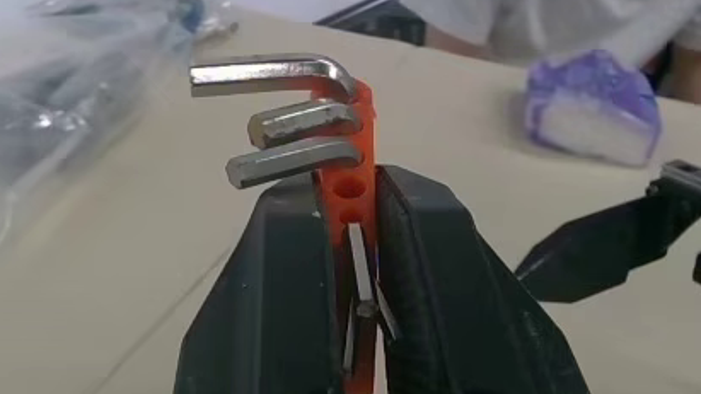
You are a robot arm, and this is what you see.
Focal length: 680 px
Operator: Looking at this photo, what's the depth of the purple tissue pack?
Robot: 54.1 cm.
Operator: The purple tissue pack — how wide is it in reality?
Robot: 10.6 cm.
